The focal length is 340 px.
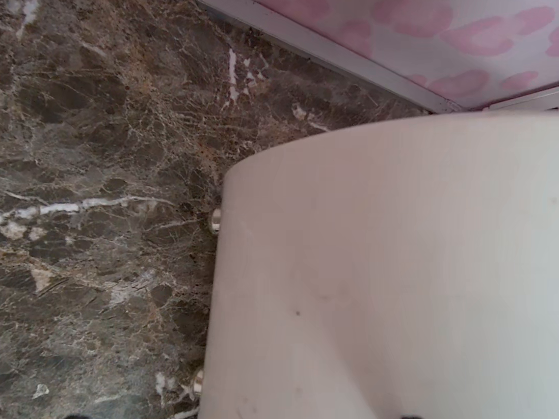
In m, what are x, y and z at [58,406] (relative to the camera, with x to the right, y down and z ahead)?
(-0.159, 0.132, 0.219)

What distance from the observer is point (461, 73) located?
40.0 cm

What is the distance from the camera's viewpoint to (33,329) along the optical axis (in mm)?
214

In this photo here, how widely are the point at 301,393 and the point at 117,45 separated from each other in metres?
0.252

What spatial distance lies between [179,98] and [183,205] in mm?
80

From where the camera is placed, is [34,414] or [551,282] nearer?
[551,282]

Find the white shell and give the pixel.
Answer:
(453, 280)

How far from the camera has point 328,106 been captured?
352 mm

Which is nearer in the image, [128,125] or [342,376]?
[342,376]

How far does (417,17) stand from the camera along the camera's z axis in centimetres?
32.5

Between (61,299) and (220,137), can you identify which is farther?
(220,137)

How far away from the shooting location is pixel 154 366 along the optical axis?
25.5cm

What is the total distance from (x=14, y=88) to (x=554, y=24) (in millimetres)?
431

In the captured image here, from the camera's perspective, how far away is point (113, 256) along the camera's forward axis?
0.243 metres

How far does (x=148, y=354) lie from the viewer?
25.3 cm

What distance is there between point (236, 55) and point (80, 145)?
0.147 meters

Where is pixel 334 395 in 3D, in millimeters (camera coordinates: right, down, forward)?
(18, 61, 116)

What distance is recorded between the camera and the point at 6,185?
0.210 m
